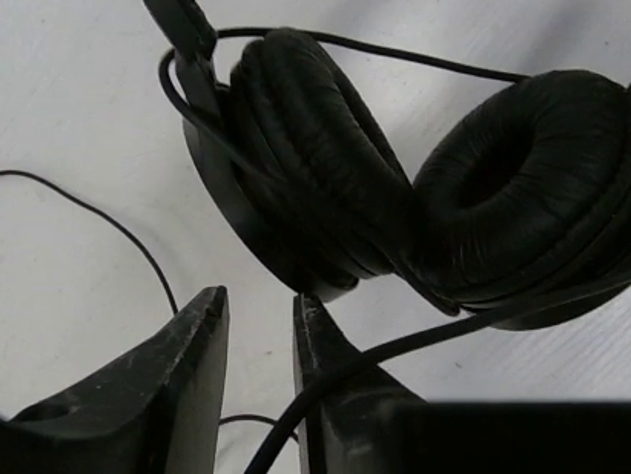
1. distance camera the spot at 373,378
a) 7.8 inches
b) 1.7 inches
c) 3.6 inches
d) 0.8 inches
c)
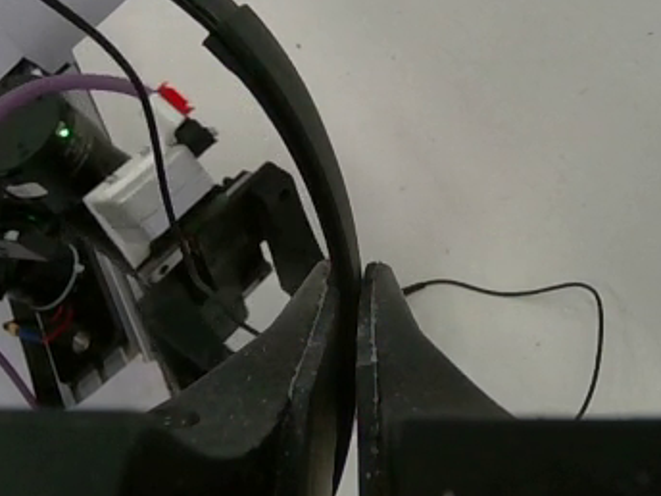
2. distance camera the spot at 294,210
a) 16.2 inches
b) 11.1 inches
a)
